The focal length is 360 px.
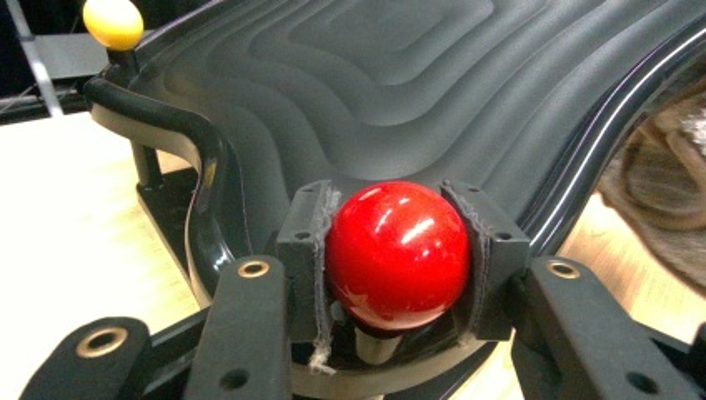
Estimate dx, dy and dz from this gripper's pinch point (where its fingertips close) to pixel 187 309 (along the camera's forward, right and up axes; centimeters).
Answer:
(10.8, -11.2, -5.9)

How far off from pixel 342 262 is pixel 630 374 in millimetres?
53

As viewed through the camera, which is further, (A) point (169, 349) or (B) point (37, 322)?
(B) point (37, 322)

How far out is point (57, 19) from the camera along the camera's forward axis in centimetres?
134.3

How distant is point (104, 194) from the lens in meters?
0.299

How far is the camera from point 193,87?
0.231 meters

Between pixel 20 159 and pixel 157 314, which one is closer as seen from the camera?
pixel 157 314

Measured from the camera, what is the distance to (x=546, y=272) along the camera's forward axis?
72 mm

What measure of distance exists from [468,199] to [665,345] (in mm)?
50

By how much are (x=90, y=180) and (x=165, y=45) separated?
0.139m

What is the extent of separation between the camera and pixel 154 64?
25.6 centimetres

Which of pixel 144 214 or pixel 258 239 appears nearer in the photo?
pixel 258 239

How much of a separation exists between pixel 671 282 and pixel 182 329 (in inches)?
14.71

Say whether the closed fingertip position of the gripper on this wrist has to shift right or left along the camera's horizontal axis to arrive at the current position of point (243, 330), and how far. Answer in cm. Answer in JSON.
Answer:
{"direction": "left", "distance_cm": 2.7}

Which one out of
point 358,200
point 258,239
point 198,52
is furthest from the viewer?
point 198,52

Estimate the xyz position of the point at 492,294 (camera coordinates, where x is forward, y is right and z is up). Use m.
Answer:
(0.080, 0.031, -0.021)

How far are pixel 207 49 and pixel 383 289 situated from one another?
246 mm

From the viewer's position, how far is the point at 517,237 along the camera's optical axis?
78 millimetres

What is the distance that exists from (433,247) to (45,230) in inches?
11.79

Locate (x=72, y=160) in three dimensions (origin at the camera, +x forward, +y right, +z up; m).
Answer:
(0.330, -0.259, 0.037)

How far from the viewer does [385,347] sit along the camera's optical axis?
0.294 ft

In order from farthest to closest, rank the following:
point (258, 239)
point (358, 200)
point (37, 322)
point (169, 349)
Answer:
point (37, 322) → point (258, 239) → point (358, 200) → point (169, 349)

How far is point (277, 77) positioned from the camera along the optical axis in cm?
22.1

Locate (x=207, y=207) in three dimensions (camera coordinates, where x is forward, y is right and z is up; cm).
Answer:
(13.1, -5.3, -0.2)

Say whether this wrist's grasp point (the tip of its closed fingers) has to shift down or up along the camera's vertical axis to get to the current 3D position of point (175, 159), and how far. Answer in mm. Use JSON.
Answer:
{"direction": "up", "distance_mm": 48}

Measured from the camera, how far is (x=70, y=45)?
1328mm

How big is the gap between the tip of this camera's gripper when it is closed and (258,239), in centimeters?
5.8
